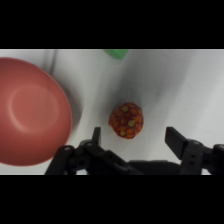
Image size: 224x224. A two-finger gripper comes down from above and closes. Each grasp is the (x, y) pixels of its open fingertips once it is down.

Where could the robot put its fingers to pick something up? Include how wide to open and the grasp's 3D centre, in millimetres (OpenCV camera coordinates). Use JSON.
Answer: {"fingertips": [[106, 131], [145, 107]], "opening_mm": 88, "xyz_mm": [26, 12, 233]}

